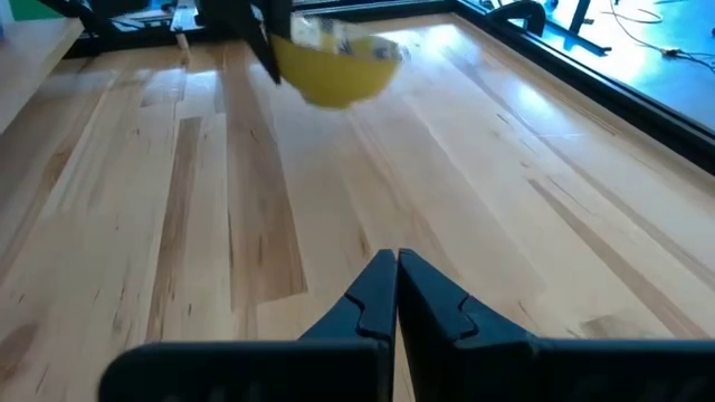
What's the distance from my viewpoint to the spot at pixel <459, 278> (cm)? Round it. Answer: The spot at pixel <459, 278> sits 22 centimeters from the camera.
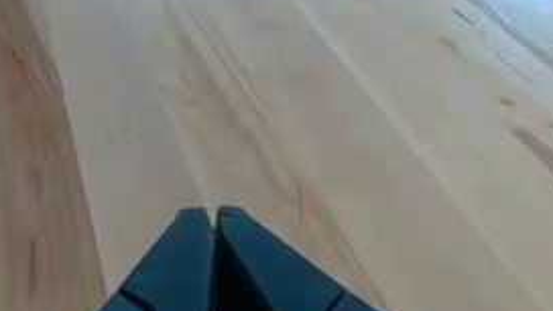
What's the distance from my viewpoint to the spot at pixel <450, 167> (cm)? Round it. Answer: The spot at pixel <450, 167> sits 28 centimeters from the camera.
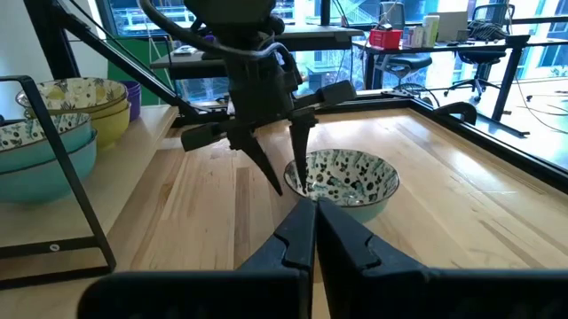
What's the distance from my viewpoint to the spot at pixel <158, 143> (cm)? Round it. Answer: The spot at pixel <158, 143> sits 44 centimeters from the camera.
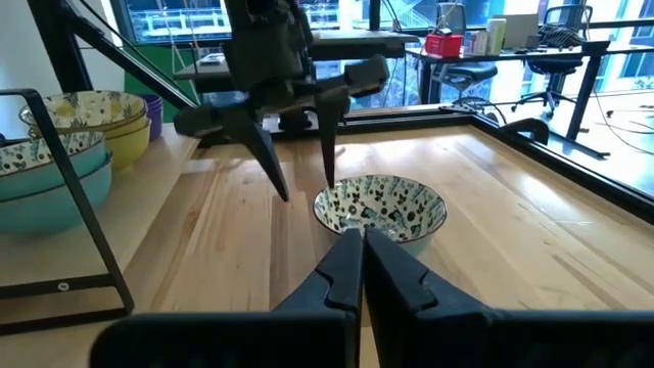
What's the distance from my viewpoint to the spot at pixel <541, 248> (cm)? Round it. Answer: The spot at pixel <541, 248> sits 33 centimeters from the camera.
